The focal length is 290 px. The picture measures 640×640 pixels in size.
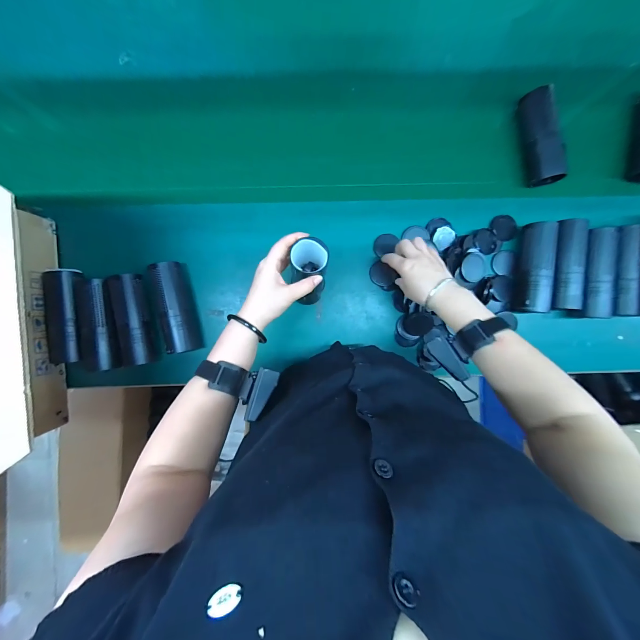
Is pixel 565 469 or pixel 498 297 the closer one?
pixel 565 469

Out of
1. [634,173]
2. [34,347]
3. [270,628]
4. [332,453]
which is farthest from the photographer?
[634,173]

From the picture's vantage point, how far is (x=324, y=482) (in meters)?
0.170

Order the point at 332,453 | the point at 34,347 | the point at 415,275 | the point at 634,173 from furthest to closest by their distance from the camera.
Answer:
the point at 634,173 > the point at 34,347 > the point at 415,275 > the point at 332,453

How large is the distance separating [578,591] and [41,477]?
1938mm

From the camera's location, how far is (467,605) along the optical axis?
136mm

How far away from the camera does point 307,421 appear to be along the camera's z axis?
220 mm

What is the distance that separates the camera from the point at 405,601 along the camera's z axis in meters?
0.134

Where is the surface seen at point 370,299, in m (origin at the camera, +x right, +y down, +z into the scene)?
(0.100, -0.040, 0.565)

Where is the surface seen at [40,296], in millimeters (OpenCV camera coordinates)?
(-492, -42, 508)

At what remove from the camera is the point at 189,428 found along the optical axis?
1.047ft

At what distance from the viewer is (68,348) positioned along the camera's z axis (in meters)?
0.516

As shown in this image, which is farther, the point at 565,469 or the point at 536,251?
the point at 536,251

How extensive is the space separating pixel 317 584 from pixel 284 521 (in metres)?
0.031

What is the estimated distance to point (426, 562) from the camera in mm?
146

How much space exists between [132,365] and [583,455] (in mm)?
642

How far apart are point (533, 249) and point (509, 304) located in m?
0.108

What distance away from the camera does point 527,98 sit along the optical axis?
53.5 centimetres

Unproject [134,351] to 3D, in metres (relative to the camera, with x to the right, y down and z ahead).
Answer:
(-0.330, 0.057, 0.513)

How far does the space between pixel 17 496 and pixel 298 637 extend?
74.04 inches

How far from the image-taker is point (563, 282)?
52.1 cm

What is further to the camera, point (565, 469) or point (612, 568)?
point (565, 469)
